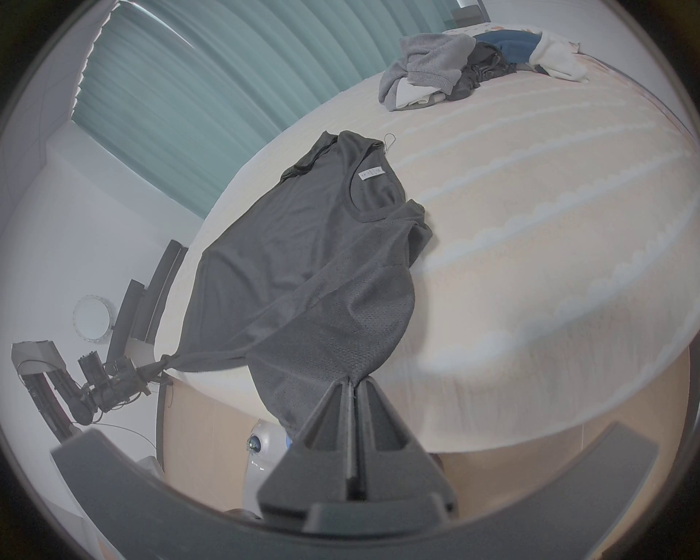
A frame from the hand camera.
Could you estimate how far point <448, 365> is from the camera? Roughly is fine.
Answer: 108 millimetres.
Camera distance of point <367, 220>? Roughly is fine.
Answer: 200 millimetres.
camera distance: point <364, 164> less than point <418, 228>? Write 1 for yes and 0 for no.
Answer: 0
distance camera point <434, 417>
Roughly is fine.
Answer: 99 millimetres.
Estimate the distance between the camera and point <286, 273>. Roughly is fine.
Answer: 233 millimetres.
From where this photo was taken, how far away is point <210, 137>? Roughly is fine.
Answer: 1210 millimetres.
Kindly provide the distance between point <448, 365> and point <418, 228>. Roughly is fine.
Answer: 106 millimetres.
